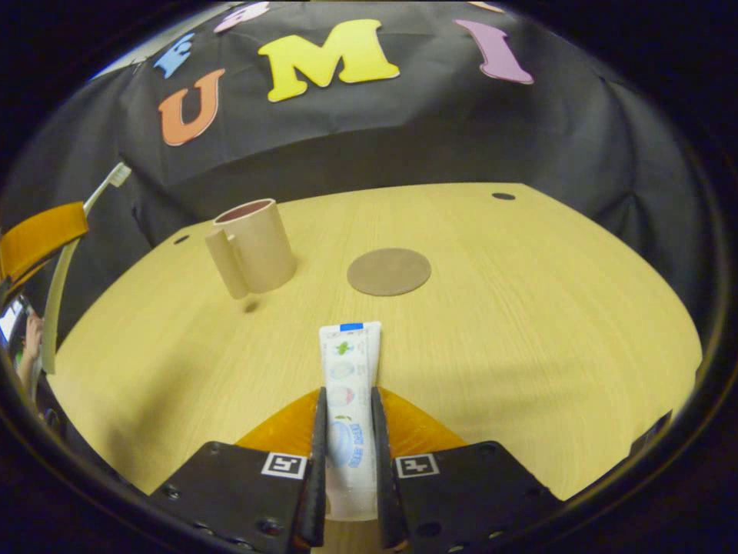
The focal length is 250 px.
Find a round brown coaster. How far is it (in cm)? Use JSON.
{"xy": [388, 271], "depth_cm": 28.0}
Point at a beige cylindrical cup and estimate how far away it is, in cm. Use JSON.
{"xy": [248, 245], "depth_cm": 24.4}
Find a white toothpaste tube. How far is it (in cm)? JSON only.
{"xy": [347, 341], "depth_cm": 16.6}
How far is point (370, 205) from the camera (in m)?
0.496
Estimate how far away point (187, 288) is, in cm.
33.6
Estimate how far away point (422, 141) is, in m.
0.497
